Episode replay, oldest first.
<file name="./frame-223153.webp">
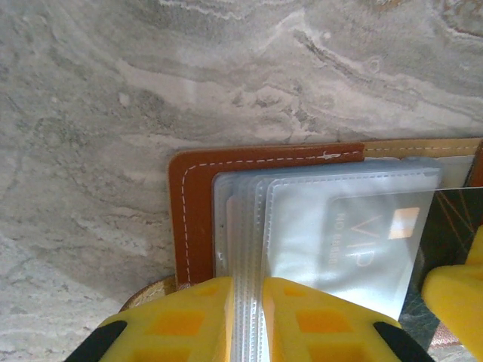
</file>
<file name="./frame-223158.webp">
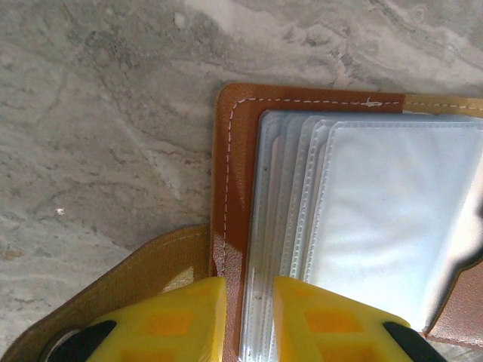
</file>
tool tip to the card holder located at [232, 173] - 4 cm.
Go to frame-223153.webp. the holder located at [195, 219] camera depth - 8 cm.
